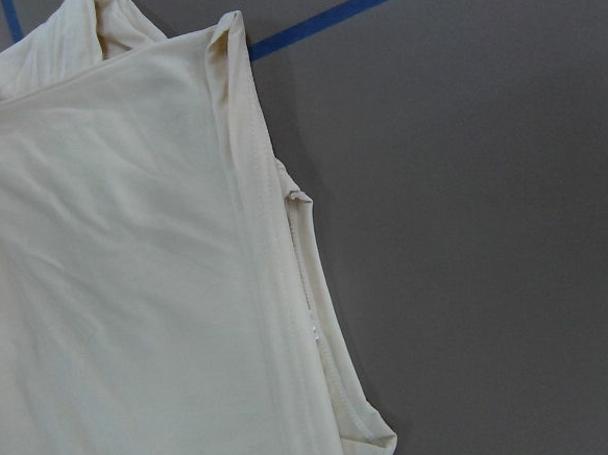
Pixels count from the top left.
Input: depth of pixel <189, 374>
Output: roughly 0.331 m
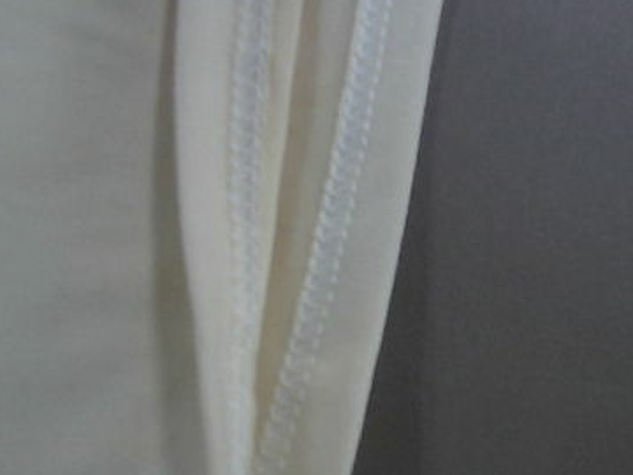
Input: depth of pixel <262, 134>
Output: roughly 0.179 m
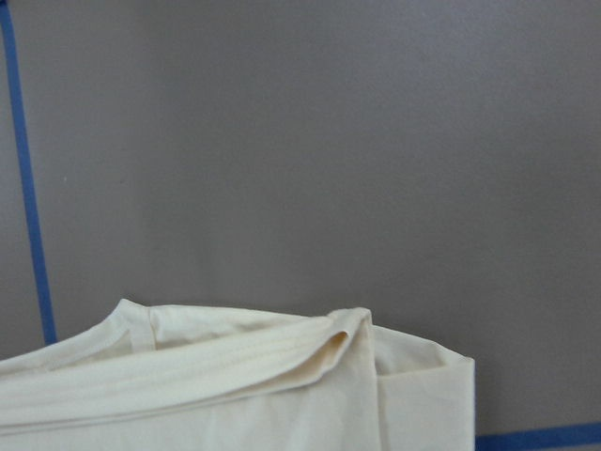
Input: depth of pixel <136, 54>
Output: roughly 0.285 m
